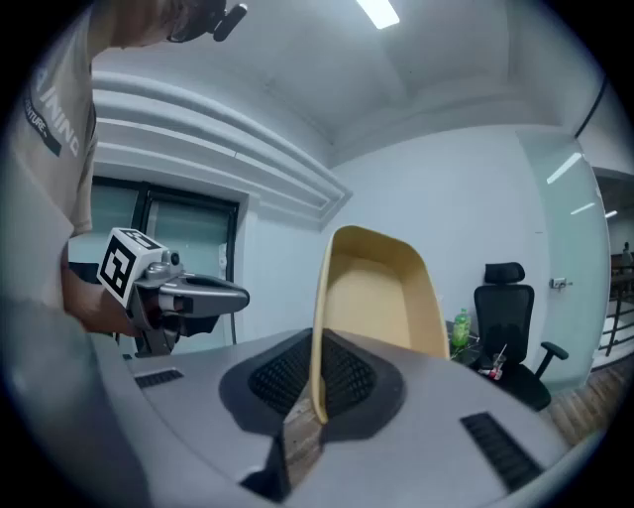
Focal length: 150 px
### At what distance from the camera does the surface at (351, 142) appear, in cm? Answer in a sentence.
The camera is separated from the surface at (351, 142) by 189.5cm.

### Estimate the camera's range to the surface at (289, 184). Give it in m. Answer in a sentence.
Along the camera's viewing axis, the surface at (289, 184) is 1.504m out.

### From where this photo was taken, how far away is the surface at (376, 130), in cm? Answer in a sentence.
The surface at (376, 130) appears at a camera distance of 163.1cm.

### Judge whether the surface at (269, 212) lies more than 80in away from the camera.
Nope.

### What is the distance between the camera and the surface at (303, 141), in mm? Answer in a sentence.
From where the picture was taken, the surface at (303, 141) is about 1749mm away.

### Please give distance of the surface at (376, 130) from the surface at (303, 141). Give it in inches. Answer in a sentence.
The distance separating the surface at (376, 130) and the surface at (303, 141) is roughly 40.1in.

